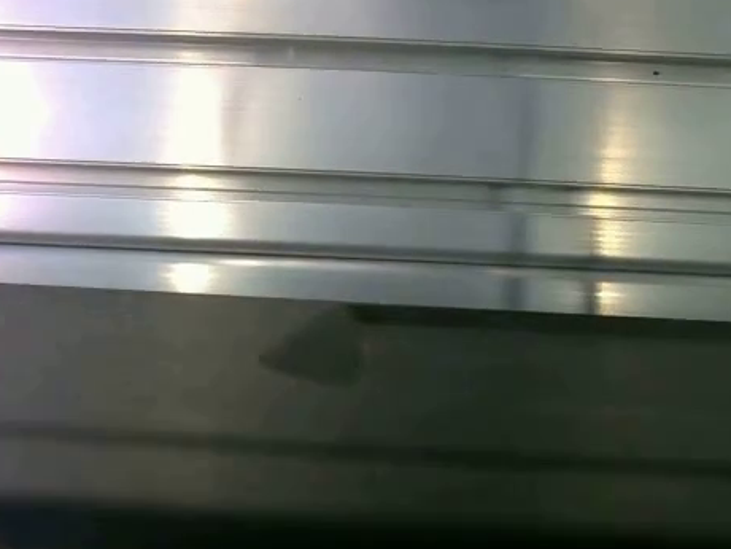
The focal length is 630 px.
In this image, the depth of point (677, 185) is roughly 203 mm.
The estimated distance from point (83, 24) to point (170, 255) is 77 mm.
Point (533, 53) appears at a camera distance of 195 mm.
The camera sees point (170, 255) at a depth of 194 mm.
